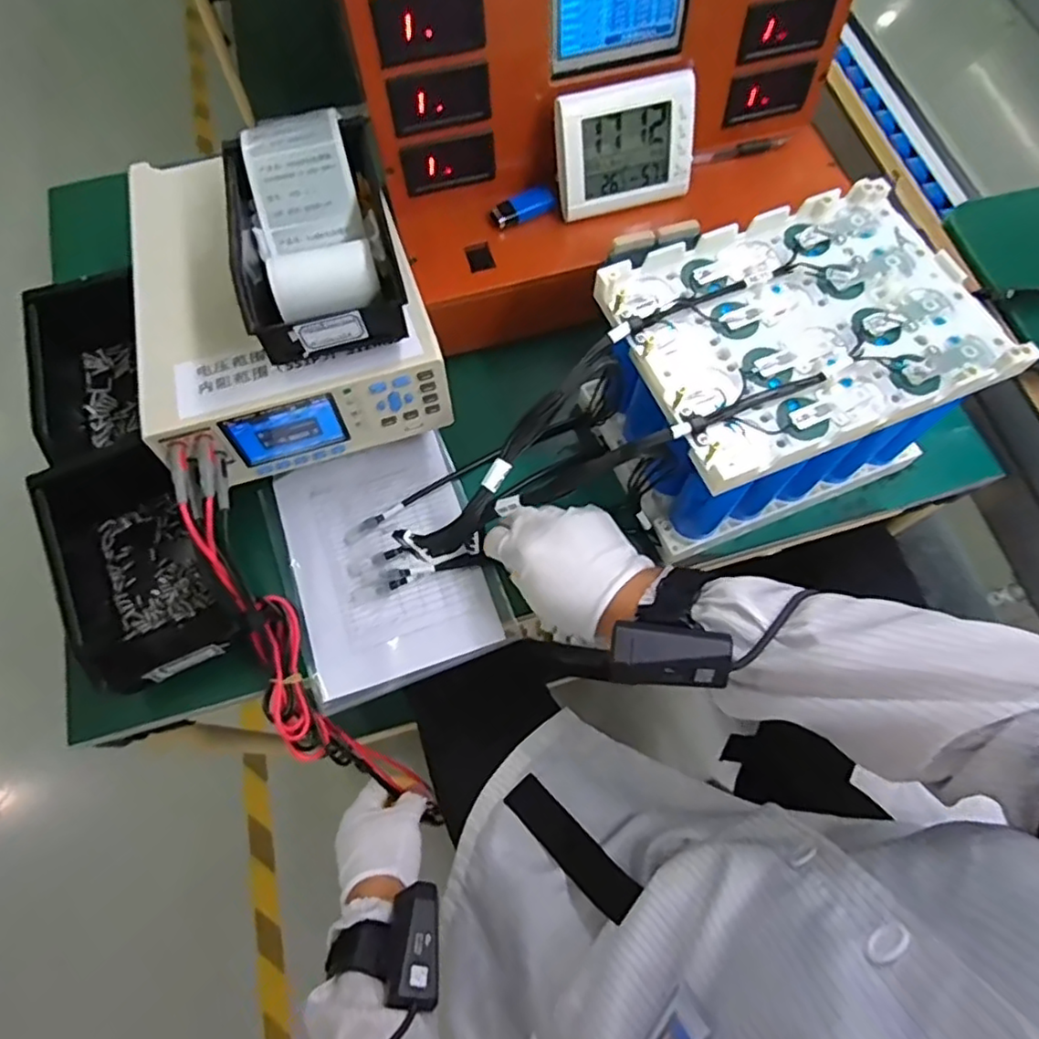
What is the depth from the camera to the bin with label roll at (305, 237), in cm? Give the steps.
Edge pixels: (282, 118), (334, 354)
Real span across the line of sight: about 17.3 cm
Span in pixels = sqrt((334 - 282)^2 + (354 - 118)^2) = 242 px
Focal length: about 630 px
Depth = focal length * real span / span in pixels = 630 * 17.3 / 242 = 45.0 cm
